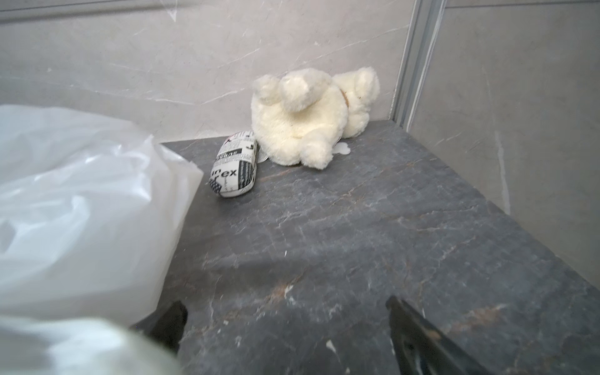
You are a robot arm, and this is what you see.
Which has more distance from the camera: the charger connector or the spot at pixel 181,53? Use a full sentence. I can't tell, because I don't see any charger connector.
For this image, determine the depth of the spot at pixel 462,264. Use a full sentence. In camera coordinates, the spot at pixel 462,264 has a depth of 20.3 centimetres.
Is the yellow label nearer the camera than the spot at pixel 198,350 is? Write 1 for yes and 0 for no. I'd need a view that shows the yellow label, and this one doesn't.
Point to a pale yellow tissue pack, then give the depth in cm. I don't see any pale yellow tissue pack in this image.
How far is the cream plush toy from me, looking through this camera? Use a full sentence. The cream plush toy is at a depth of 31.1 centimetres.
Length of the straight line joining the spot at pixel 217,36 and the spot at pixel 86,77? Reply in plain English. Straight-line distance, the spot at pixel 217,36 to the spot at pixel 86,77: 26.6 centimetres.
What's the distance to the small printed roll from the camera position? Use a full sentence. The estimated depth of the small printed roll from the camera is 28.3 centimetres.
